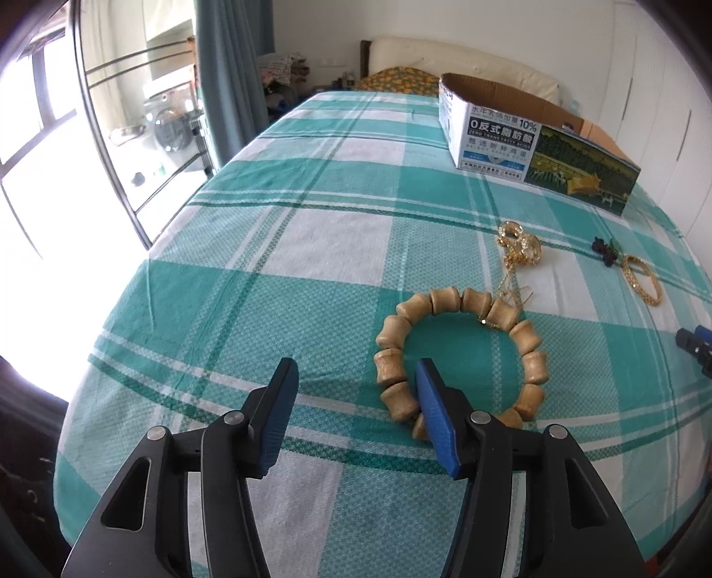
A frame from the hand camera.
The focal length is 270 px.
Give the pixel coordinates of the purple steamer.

not in the image

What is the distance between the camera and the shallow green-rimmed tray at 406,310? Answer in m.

shallow green-rimmed tray not visible

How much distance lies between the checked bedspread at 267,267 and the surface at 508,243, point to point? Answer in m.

0.177 meters

